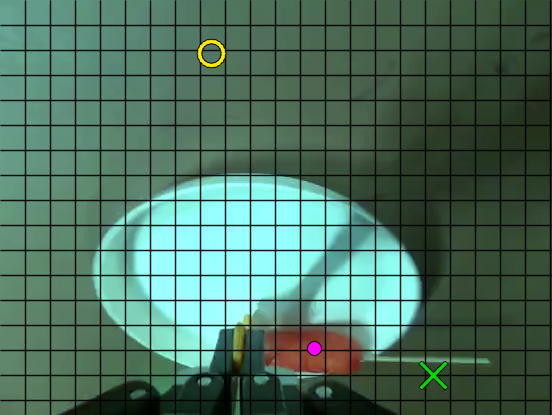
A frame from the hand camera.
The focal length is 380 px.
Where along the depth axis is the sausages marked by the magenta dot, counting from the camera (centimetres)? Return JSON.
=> {"estimate_cm": 23.6}
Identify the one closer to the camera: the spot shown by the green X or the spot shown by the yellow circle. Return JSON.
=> {"estimate": "spot shown by the yellow circle"}
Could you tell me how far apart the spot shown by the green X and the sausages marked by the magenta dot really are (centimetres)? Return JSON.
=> {"estimate_cm": 13.3}
